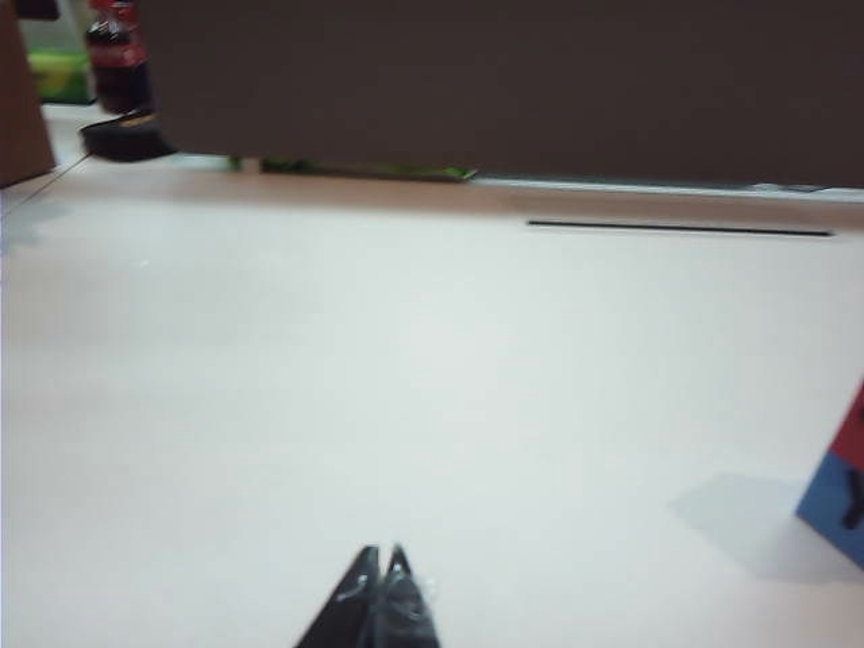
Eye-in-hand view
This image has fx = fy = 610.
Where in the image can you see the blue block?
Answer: (x=840, y=506)
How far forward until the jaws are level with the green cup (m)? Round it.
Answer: not found
